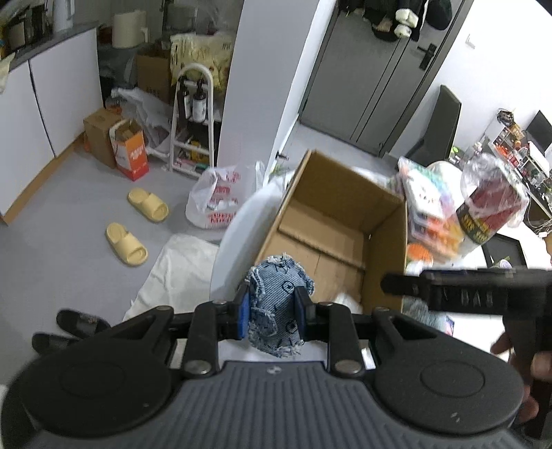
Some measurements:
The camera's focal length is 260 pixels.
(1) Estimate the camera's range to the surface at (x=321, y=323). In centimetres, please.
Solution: 10.3cm
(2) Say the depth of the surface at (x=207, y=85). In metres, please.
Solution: 0.880m
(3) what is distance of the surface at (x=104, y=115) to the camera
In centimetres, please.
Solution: 108.2cm
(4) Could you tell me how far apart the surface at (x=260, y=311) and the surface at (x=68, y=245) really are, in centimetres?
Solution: 124.4cm
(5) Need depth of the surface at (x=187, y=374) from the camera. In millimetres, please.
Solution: 57mm
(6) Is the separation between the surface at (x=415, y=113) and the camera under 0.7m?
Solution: no
